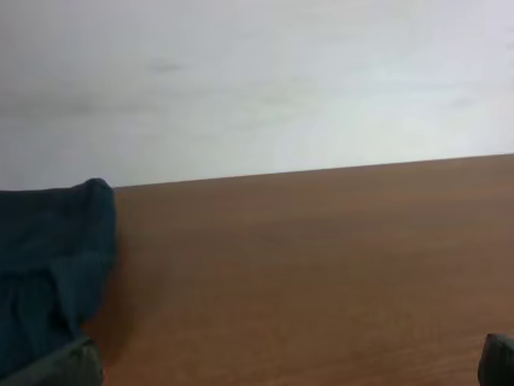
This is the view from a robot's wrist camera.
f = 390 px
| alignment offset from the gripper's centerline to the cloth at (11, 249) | left by 27.0 cm, then down by 11.8 cm |
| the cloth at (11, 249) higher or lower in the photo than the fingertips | higher |
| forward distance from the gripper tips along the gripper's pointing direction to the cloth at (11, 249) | 24.9 cm |
